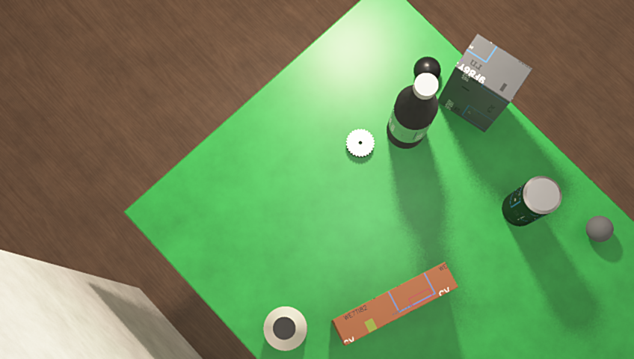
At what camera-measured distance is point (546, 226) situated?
3.992ft

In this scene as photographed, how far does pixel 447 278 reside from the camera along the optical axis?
1.11 m

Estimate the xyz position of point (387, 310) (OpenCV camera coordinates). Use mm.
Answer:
(97, 180, 1101)

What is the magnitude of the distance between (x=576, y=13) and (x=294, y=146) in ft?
3.33

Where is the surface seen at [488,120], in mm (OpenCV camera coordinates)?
(255, -87, 1189)

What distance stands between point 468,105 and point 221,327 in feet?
2.81

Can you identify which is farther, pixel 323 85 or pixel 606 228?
pixel 323 85

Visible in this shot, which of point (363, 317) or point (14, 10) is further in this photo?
point (14, 10)

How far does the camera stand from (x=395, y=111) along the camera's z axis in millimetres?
1120

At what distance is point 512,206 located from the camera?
1154 millimetres

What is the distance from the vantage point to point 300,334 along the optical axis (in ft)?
3.52

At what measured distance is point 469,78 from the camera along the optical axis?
109.6 centimetres

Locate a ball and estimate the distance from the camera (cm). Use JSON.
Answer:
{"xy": [427, 66], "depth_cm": 122.0}

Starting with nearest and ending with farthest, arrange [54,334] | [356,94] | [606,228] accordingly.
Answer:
1. [54,334]
2. [606,228]
3. [356,94]

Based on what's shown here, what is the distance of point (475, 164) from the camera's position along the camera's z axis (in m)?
1.23

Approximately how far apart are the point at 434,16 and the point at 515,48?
20.7cm

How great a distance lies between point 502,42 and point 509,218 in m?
0.83

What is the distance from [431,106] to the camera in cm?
107.7
